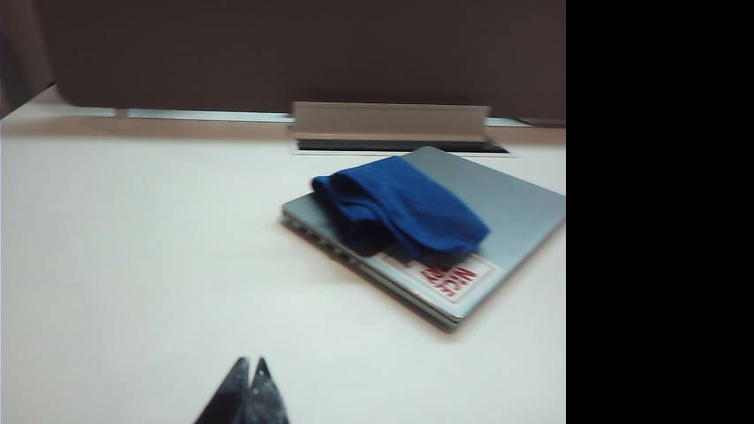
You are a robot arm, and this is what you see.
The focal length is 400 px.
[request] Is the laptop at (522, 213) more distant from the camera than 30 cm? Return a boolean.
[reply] True
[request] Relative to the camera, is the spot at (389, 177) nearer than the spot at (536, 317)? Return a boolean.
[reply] False
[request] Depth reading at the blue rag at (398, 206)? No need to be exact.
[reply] It's roughly 41 cm from the lens.
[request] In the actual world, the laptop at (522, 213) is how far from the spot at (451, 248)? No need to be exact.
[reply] They're about 17 cm apart.
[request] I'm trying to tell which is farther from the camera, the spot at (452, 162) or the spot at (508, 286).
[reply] That's the spot at (452, 162).
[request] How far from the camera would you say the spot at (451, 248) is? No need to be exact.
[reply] It's 37 cm away.
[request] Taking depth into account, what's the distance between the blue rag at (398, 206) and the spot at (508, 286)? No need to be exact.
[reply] About 13 cm.
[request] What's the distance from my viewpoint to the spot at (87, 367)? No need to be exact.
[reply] Somewhere near 30 cm.
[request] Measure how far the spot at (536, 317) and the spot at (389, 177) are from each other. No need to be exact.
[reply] About 20 cm, straight-line.
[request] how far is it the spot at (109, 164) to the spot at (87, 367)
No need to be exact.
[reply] My estimate is 36 cm.
